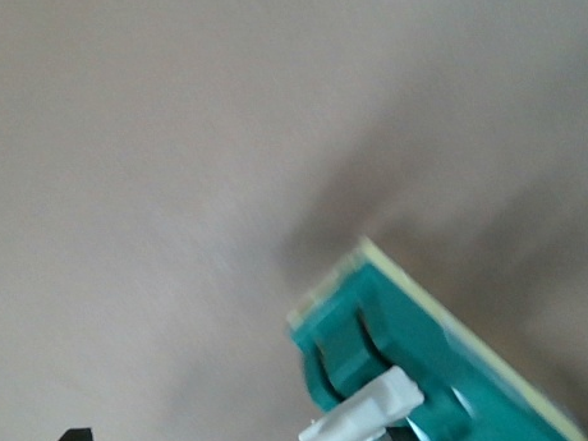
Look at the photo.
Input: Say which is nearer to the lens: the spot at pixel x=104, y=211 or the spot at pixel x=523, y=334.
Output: That's the spot at pixel x=523, y=334.
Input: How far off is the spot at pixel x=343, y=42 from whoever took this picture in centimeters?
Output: Around 17.7 centimeters.
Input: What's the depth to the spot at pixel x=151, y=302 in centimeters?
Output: Its depth is about 23.0 centimeters.
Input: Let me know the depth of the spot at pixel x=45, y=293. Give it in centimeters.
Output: The spot at pixel x=45, y=293 sits about 24.5 centimeters away.
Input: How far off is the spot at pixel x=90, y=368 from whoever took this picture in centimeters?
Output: About 25.3 centimeters.
